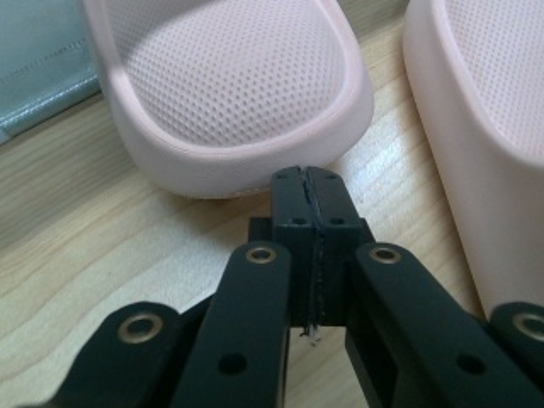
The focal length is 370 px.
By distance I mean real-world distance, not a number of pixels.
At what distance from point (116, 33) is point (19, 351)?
4.33 inches

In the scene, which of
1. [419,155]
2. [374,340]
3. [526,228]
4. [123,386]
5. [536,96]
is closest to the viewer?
[123,386]

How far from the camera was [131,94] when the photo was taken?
0.12 m

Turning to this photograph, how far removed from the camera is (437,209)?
0.14 m

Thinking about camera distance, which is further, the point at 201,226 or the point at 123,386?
the point at 201,226

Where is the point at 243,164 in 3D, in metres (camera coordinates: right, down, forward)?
(-0.009, -0.012, 0.113)

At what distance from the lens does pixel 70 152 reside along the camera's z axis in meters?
0.15

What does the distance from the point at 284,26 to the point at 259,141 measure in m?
0.04

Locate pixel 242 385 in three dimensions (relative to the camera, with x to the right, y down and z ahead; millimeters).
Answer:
(-4, 23, 47)

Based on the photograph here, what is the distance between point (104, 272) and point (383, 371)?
0.10 m

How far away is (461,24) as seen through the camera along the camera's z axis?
13.9 cm

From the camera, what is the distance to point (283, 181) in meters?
0.10

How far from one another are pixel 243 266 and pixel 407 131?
0.11 metres

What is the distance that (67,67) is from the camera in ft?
0.53

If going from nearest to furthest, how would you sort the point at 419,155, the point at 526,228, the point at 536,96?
the point at 526,228 → the point at 536,96 → the point at 419,155

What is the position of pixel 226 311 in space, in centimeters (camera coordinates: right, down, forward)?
(-0.7, 1.8, 6.0)

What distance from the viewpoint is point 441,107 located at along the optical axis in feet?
0.45

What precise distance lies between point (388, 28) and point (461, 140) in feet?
0.27

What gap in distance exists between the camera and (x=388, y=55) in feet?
0.56

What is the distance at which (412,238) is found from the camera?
137 millimetres

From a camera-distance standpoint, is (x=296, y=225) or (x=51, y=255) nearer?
(x=296, y=225)

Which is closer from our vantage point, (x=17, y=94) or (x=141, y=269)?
(x=141, y=269)

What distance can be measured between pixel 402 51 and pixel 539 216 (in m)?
0.10
